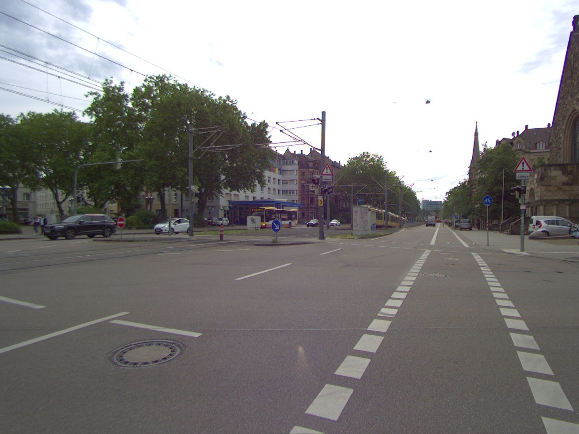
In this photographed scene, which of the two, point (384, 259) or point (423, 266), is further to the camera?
point (384, 259)

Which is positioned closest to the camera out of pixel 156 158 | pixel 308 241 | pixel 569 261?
pixel 569 261

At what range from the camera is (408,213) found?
70.3 m

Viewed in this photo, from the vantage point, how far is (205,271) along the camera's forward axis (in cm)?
903

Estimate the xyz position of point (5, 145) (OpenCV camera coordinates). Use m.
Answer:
(-41.01, -9.96, 53.44)

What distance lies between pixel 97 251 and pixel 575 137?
149 ft

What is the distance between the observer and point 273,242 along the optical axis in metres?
16.9

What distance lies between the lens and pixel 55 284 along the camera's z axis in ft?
23.8

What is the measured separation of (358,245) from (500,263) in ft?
23.0

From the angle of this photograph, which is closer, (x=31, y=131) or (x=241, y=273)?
(x=241, y=273)

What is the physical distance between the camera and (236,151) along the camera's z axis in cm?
5514

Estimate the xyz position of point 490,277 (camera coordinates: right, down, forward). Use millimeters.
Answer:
(4909, 1425, 8486)

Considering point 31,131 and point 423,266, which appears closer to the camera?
point 423,266

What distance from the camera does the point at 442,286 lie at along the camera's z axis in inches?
290

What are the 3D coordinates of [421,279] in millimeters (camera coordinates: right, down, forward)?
(3094, 1403, 8184)

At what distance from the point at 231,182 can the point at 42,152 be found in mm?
40946

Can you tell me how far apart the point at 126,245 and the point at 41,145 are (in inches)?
2092

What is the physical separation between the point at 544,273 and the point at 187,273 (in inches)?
369

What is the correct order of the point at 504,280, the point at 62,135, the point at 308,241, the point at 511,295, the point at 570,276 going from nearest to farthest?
1. the point at 511,295
2. the point at 504,280
3. the point at 570,276
4. the point at 308,241
5. the point at 62,135

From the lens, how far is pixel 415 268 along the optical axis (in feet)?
32.3

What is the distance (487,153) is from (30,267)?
58.2 meters

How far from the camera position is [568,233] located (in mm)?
25714

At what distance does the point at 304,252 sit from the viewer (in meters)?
13.5
